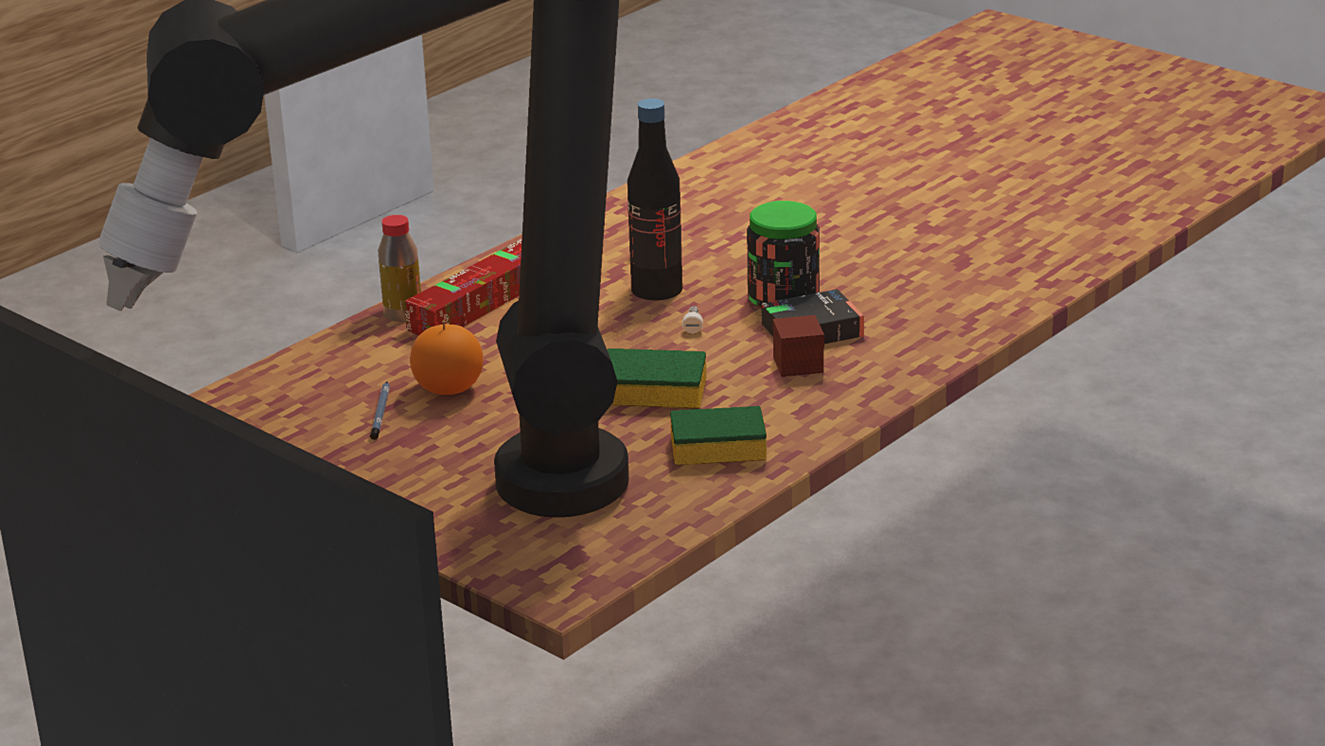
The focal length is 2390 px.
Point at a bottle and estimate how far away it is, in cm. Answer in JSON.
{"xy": [397, 266], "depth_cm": 268.6}
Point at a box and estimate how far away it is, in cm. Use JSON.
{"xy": [468, 293], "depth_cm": 269.2}
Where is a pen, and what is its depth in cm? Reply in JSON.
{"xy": [379, 411], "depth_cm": 251.9}
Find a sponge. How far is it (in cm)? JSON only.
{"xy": [659, 377], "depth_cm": 251.8}
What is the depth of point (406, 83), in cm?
498.8
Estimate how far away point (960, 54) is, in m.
3.41
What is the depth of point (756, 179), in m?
3.04
